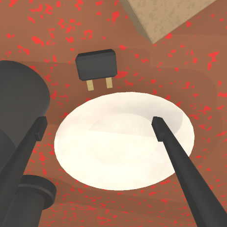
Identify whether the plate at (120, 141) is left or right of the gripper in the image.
Right

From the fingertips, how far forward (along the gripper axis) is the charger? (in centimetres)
8.0 cm

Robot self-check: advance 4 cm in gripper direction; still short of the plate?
Yes

